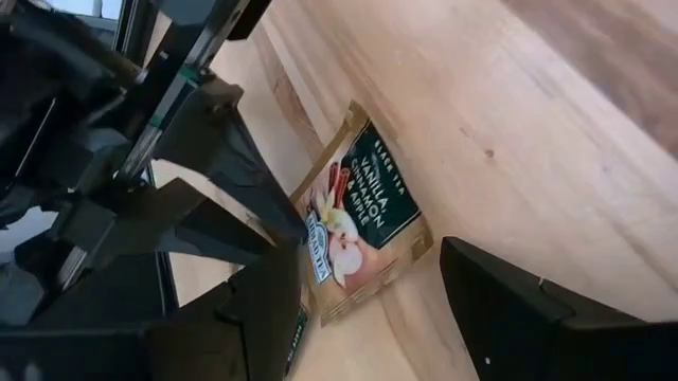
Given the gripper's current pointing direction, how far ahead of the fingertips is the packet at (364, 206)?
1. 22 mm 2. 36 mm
1
